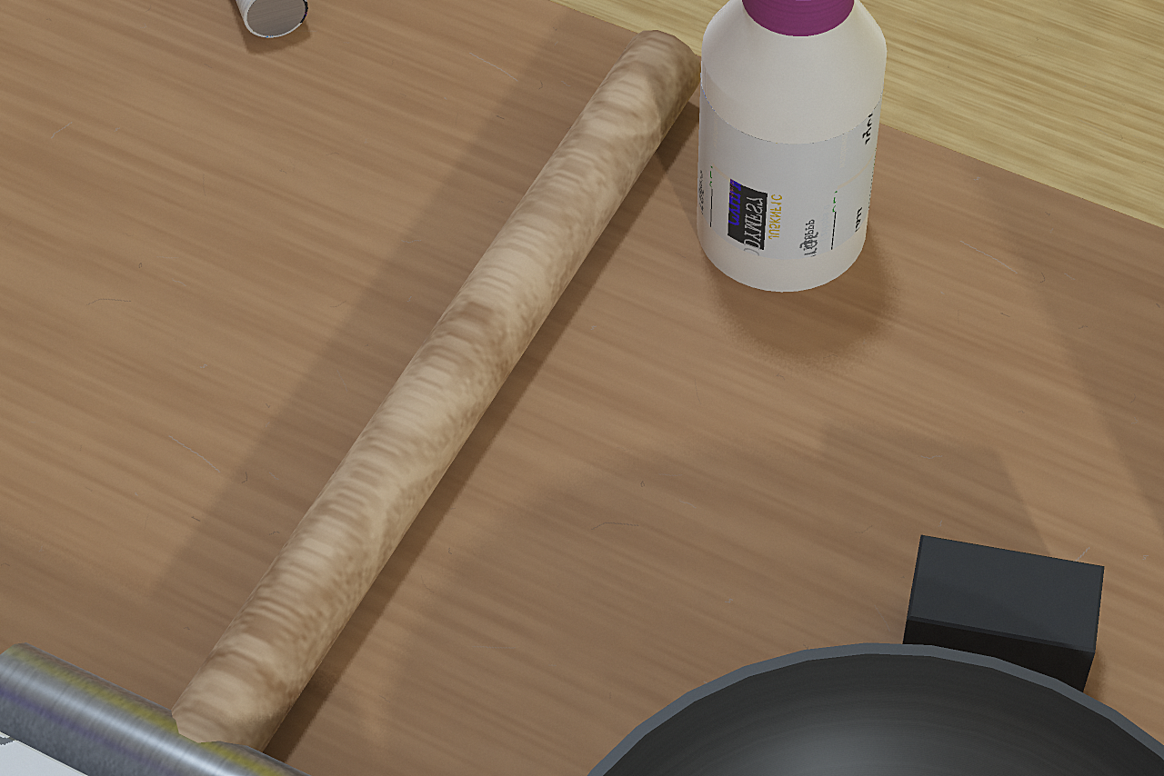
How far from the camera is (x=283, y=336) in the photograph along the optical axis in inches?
26.91

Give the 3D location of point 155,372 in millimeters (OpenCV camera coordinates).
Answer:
(-122, -5, 677)

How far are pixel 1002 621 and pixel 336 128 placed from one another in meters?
0.27

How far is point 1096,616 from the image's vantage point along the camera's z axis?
588 millimetres

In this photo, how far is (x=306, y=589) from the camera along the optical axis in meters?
0.60

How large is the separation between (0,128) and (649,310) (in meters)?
0.21

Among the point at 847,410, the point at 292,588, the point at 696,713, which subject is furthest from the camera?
the point at 847,410

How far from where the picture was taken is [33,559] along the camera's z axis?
0.64m

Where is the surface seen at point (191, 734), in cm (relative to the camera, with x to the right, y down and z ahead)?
(-9.6, 8.5, 57.9)

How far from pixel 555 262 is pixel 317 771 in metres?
0.16

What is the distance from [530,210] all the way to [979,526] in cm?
15.6

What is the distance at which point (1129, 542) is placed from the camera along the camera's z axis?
636mm

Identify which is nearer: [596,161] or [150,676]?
[150,676]

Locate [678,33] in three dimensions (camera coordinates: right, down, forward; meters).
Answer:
(0.076, -0.280, 1.860)

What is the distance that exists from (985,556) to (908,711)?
1.97 inches

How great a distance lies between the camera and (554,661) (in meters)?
0.62

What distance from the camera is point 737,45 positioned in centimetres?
63.0

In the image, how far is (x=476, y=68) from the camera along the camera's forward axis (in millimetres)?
745

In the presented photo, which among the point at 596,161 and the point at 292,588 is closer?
the point at 292,588

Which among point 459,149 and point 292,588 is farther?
point 459,149

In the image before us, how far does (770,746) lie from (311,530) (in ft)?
0.44

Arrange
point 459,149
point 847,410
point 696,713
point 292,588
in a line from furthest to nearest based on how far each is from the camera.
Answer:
point 459,149, point 847,410, point 292,588, point 696,713

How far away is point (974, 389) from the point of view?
0.67 meters
